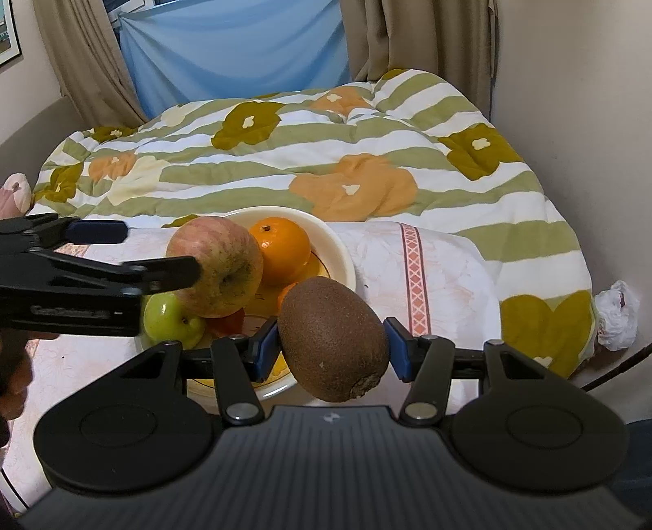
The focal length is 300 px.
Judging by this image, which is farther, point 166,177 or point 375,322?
point 166,177

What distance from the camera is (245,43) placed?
44.83 inches

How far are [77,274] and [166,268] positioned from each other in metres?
0.050

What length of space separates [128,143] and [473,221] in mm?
1331

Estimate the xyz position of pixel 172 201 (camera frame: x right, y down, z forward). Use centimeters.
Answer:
(-42.8, -14.1, 74.0)

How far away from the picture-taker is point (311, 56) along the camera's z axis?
1195 millimetres

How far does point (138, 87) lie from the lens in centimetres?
124.5

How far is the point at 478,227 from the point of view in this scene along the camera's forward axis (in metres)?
0.503

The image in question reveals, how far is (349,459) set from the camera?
0.146ft

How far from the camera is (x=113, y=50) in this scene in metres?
0.961

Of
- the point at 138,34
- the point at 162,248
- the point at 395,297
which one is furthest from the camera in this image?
the point at 138,34

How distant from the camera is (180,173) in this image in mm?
781

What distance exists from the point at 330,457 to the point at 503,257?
0.509m

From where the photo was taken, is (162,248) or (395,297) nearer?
(395,297)

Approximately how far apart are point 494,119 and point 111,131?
184.6 centimetres

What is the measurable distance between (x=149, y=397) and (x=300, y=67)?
149.3 cm

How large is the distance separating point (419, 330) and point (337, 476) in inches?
7.98

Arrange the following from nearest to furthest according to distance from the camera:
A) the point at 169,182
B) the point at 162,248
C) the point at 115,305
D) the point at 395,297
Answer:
the point at 115,305, the point at 395,297, the point at 162,248, the point at 169,182

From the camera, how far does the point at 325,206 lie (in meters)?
0.624

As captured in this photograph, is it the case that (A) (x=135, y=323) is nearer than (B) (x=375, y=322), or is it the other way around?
(A) (x=135, y=323)

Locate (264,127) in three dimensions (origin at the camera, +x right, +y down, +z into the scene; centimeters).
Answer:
(-19.3, -36.8, 82.5)

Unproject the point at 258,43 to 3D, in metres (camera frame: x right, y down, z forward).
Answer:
(-0.332, -0.977, 1.142)

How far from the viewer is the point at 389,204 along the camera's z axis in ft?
1.987
